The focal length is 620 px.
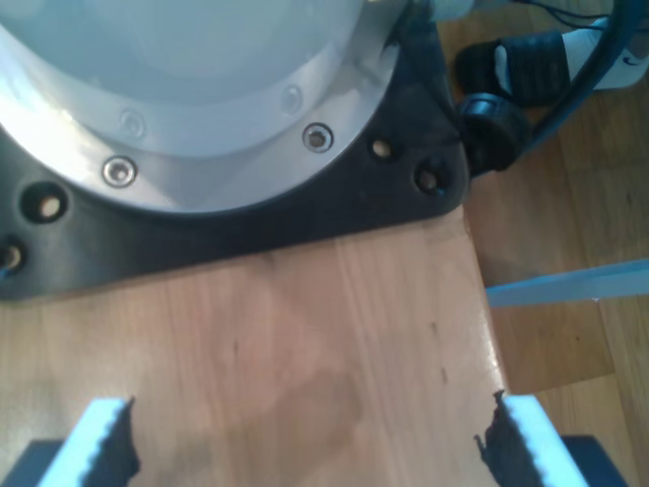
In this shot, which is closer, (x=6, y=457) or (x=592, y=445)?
(x=592, y=445)

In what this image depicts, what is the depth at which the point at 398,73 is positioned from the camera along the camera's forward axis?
0.169 meters

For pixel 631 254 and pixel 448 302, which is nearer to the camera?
pixel 448 302

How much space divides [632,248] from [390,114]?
3.572 ft

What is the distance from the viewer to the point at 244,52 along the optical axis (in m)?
0.091

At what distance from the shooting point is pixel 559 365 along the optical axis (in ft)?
3.410

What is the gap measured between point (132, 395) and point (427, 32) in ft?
0.407

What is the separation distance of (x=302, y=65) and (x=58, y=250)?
102 mm

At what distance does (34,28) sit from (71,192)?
79 mm

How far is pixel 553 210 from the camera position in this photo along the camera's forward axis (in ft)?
3.630

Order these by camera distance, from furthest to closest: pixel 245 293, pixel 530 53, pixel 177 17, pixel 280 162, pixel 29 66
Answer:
pixel 530 53 → pixel 245 293 → pixel 280 162 → pixel 29 66 → pixel 177 17

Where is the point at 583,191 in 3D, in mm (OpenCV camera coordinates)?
(463, -102, 1120)

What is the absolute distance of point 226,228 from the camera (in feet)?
0.541

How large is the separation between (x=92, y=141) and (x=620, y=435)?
1.095 metres

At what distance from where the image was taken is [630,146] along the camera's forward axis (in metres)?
1.144

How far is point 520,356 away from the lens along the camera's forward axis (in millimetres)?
1032

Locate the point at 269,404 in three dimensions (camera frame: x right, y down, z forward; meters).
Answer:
(-0.016, 0.045, 0.179)

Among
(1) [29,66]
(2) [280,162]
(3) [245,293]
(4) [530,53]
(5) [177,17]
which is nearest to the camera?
(5) [177,17]

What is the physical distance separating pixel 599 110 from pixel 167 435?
1.153 metres

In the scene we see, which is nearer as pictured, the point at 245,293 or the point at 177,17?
the point at 177,17

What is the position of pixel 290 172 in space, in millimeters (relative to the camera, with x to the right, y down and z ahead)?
(-9, -20, 165)

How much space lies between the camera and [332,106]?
0.139m

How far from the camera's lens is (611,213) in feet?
3.683
